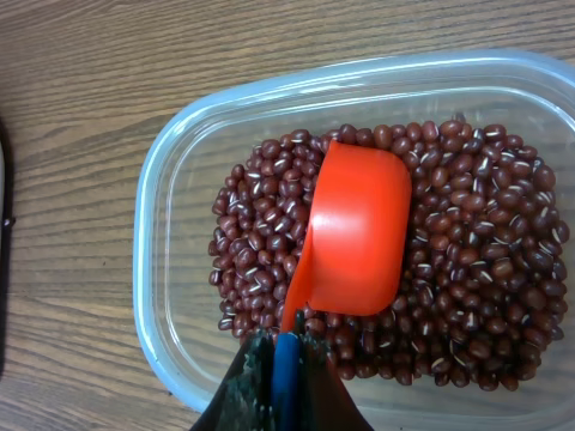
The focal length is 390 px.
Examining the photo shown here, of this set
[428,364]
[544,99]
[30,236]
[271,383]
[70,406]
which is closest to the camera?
[271,383]

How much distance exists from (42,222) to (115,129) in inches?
3.37

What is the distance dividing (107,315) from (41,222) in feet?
0.286

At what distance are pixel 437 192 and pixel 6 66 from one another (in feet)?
1.089

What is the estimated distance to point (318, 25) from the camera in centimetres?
20.8

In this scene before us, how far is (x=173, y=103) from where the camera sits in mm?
239

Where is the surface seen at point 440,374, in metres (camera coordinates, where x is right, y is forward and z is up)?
(0.051, 0.129, -0.053)

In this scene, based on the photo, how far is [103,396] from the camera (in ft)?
0.787

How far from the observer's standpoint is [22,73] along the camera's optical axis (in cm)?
29.2

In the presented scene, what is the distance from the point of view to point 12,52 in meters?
0.298

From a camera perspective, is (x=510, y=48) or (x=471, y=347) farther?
(x=510, y=48)

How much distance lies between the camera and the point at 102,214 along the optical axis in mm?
252

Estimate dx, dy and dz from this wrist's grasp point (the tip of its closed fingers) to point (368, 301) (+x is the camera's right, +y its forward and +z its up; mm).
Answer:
(25, 33, 6)

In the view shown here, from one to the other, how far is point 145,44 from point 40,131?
0.339ft

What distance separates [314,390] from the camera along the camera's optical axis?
0.214 ft

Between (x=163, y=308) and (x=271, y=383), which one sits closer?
(x=271, y=383)

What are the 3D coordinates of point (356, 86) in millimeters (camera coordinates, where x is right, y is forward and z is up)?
(22, 124, 41)

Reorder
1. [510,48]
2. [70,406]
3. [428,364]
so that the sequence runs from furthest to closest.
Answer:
[70,406]
[510,48]
[428,364]

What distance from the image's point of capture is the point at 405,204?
13.1cm

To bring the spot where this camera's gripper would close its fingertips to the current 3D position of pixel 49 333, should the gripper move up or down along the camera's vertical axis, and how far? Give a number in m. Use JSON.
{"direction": "down", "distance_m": 0.044}

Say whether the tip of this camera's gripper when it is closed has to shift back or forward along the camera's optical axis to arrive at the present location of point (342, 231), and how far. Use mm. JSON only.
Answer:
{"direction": "forward", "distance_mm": 28}

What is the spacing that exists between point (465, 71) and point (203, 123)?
8.9cm

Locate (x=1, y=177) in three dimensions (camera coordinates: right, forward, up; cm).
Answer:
(-20.4, 27.9, 2.7)

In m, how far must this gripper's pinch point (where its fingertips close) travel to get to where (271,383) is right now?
0.024

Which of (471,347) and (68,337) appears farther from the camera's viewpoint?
(68,337)

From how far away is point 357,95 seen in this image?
0.415ft

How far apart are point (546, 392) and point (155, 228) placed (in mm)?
170
